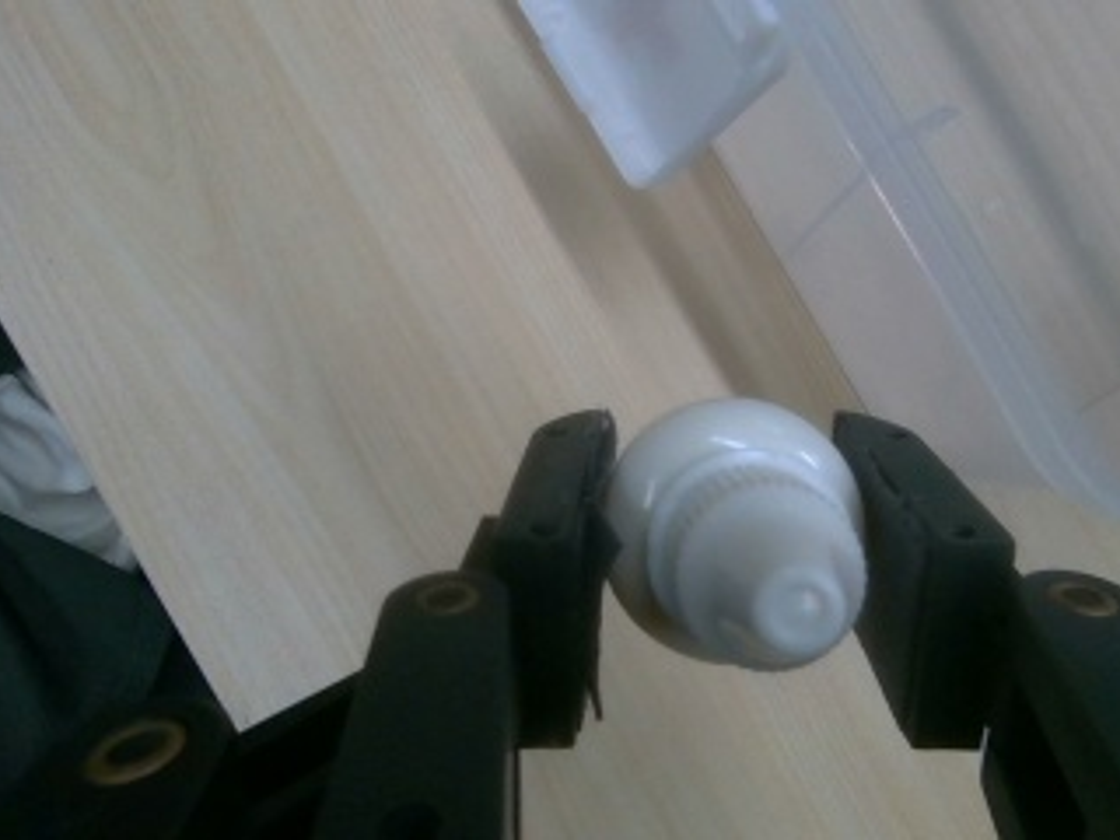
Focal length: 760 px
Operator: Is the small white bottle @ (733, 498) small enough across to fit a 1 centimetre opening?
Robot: No
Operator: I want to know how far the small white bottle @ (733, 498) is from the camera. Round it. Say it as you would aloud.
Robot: Eight centimetres
